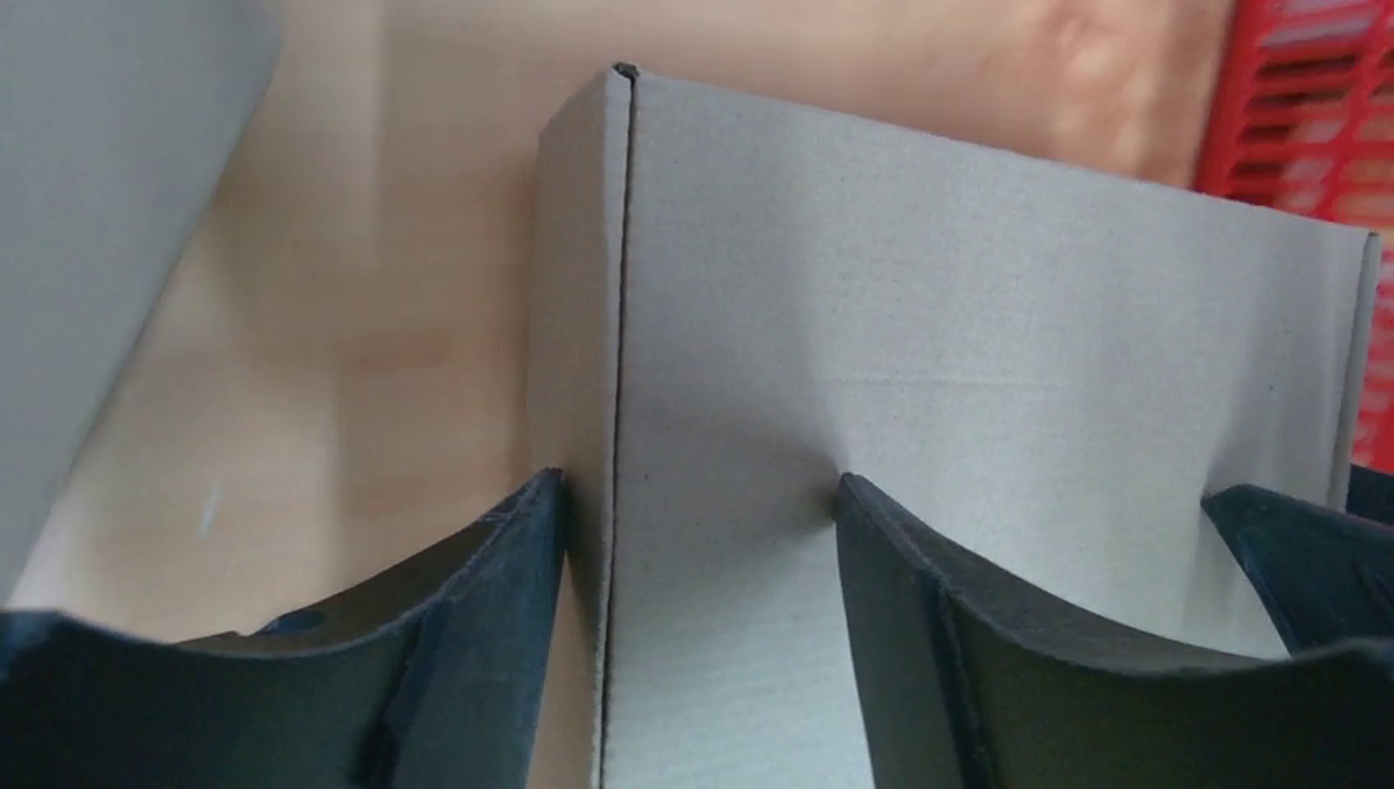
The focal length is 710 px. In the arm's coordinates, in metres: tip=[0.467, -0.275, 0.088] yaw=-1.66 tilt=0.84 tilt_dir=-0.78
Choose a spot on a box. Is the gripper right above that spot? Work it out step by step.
Box: pixel (987, 364)
Where the gripper would land: (703, 484)
Offset right in the image ≈ 0.067 m
Offset up in the image ≈ 0.021 m
Image right, in the arm's axes = (cos(yaw), sin(yaw)) = (cos(-1.66), sin(-1.66)) = (-0.089, -0.996)
Image up, in the arm's axes = (-sin(yaw), cos(yaw)) = (0.996, -0.089)
Move = offset right × image right + offset up × image up = 0.067 × (-0.089, -0.996) + 0.021 × (0.996, -0.089) = (0.015, -0.069) m
Goal = tip + move = (0.467, -0.275) + (0.015, -0.069) = (0.482, -0.344) m
Distance to move = √(0.015² + (-0.069)²) = 0.071 m
Lined up (within 0.02 m)? 0.071 ≥ 0.02, so no
